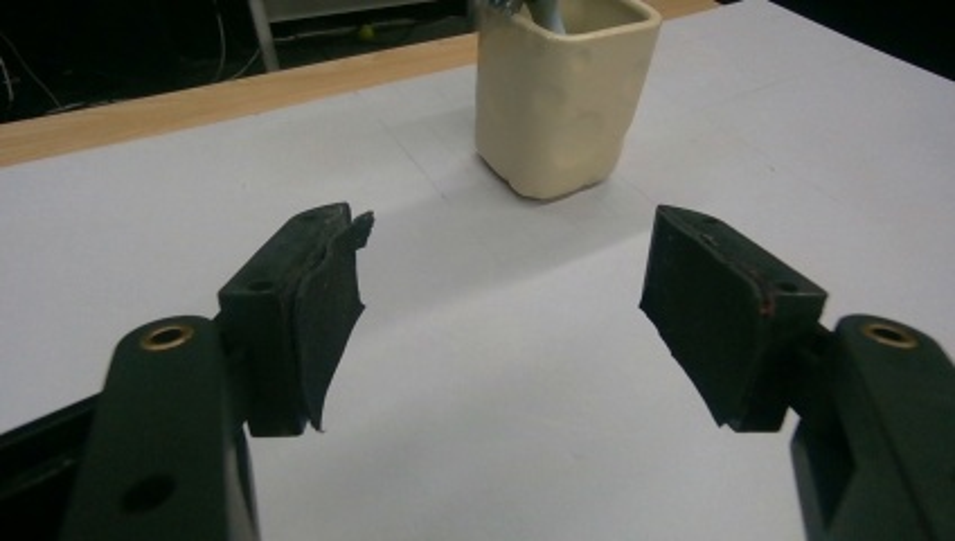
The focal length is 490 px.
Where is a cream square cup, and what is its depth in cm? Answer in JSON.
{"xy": [559, 80], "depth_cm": 24.9}
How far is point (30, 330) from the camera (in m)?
0.23
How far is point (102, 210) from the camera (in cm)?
29.0
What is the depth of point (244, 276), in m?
0.08
